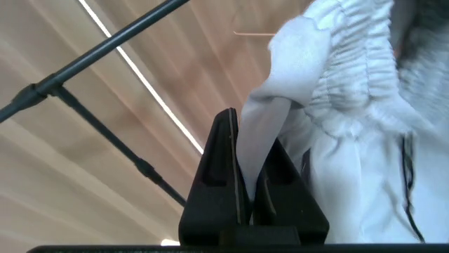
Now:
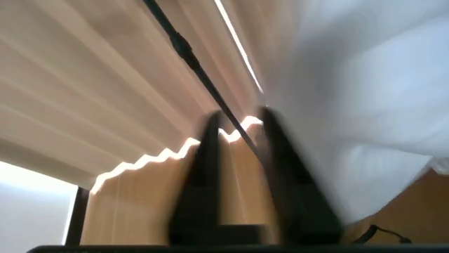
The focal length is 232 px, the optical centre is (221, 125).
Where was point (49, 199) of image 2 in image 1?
out of view
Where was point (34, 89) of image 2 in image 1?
out of view
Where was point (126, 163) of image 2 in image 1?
out of view
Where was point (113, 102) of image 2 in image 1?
[81, 217]
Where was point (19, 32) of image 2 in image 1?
out of view
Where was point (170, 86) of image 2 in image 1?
[139, 192]
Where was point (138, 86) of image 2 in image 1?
[107, 198]
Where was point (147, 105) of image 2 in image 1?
[117, 214]
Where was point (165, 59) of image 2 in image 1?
[132, 169]
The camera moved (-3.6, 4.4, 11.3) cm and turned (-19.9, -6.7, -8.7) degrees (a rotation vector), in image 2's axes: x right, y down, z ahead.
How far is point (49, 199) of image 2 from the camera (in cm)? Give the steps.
In image 1: out of view, so can't triangulate
Depth by eye ≈ 138.6 cm
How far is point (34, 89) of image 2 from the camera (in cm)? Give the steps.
In image 1: out of view, so can't triangulate
Depth by eye ≈ 88.2 cm
